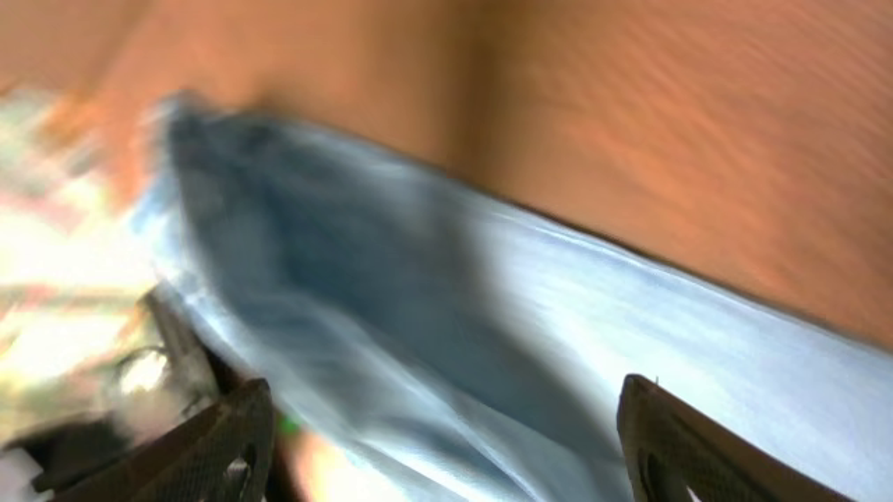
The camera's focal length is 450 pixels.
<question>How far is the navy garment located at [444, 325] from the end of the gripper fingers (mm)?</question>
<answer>255 mm.</answer>
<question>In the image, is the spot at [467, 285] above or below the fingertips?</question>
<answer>Above.</answer>
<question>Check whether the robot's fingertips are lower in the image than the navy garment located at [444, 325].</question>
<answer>Yes.</answer>
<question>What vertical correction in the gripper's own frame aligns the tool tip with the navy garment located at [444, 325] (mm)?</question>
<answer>127 mm down.</answer>
